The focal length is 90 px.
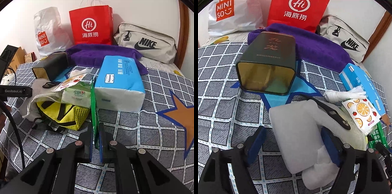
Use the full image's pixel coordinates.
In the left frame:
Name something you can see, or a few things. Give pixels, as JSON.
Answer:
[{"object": "green packet", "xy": [94, 107]}]

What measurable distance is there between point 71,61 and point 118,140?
311mm

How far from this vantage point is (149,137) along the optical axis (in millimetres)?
119

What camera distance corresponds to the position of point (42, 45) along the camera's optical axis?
1.447ft

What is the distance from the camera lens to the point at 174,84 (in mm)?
229

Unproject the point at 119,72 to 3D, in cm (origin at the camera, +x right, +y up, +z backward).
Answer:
(4.3, 4.8, -17.0)

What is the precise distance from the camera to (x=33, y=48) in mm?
677

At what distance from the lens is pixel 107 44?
0.432 meters

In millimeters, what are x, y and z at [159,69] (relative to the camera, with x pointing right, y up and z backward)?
(266, 121, -314)

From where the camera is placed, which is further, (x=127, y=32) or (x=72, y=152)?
(x=127, y=32)

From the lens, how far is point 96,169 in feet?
0.325

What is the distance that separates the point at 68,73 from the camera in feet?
0.978

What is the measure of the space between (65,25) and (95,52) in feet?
1.268

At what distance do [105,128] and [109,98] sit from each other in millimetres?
55

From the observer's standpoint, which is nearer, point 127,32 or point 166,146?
point 166,146

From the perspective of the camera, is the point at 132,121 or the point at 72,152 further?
the point at 132,121

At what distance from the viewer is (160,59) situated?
0.366 metres

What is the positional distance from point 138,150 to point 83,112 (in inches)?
4.40
